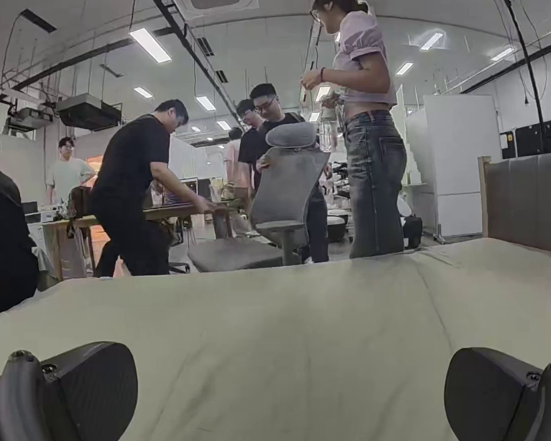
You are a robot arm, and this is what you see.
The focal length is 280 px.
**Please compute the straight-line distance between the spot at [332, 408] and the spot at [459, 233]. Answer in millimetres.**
~3320 mm

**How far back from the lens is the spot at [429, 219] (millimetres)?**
~3151 mm

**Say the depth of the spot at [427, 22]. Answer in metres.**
~5.090 m

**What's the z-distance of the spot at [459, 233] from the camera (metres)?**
~2.877 m

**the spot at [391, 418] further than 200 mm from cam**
yes

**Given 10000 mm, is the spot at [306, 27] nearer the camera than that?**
yes

